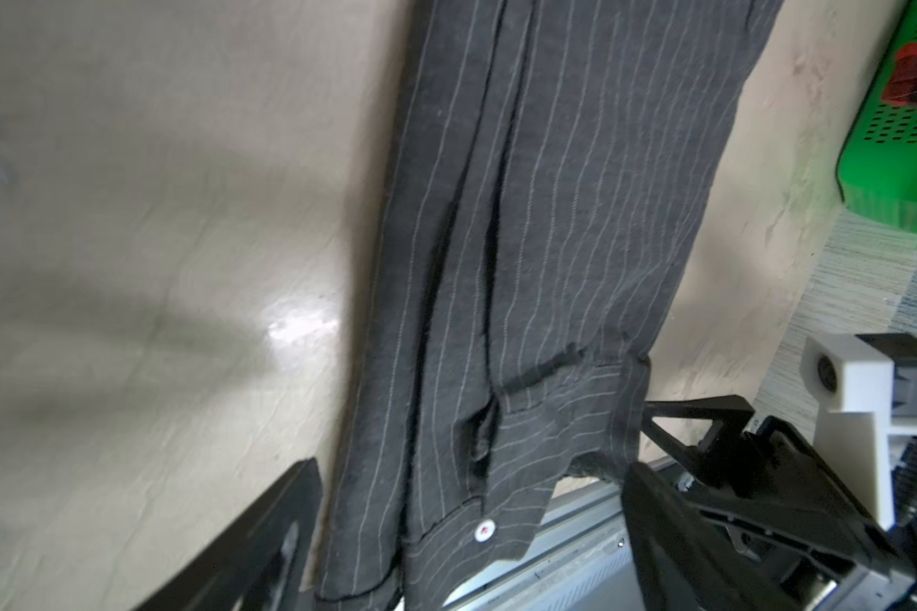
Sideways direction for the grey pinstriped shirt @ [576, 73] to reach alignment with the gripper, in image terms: left.
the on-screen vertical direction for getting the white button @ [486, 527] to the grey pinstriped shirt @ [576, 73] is up
